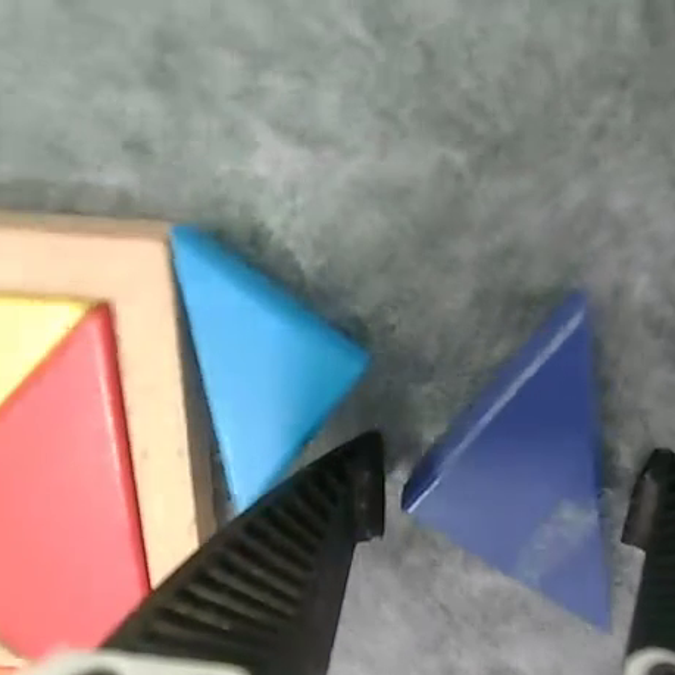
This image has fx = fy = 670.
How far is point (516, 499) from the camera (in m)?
0.12
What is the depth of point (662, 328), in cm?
10.9
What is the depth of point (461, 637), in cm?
13.9
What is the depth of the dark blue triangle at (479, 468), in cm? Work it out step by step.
Real size ≈ 3.2 cm
Opposite edges: (414, 473), (599, 460)
Apparent size = sqrt((599 - 414)^2 + (473 - 460)^2) = 185 px
Distance from the camera = focal length * real size / apparent size = 670 * 3.2 / 185 = 11.6 cm
